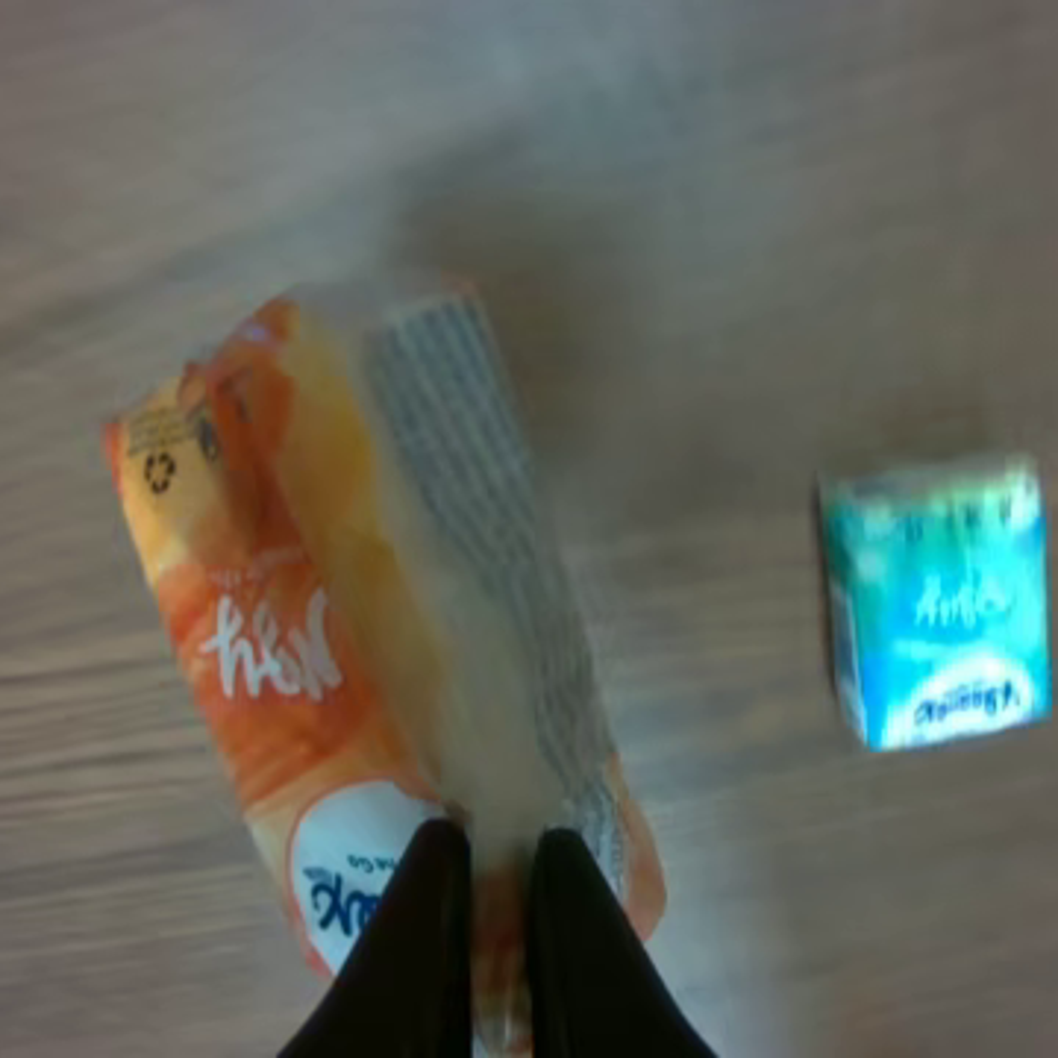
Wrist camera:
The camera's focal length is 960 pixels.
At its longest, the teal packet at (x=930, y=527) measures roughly 7.6 centimeters.
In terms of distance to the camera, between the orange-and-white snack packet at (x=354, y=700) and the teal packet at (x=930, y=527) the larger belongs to the teal packet.
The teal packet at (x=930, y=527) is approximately 5.4 centimeters in width.
